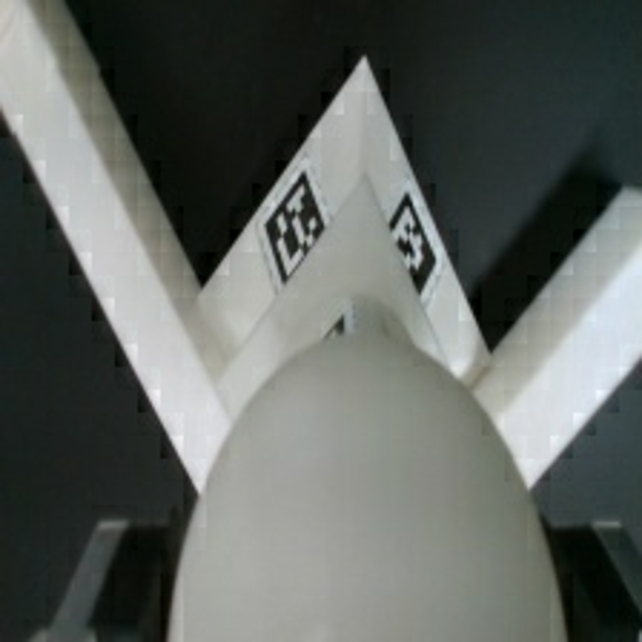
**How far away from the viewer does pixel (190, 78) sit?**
18.2 cm

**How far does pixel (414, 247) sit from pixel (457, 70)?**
4.4 cm

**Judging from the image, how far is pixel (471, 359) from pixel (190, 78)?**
12.9 cm

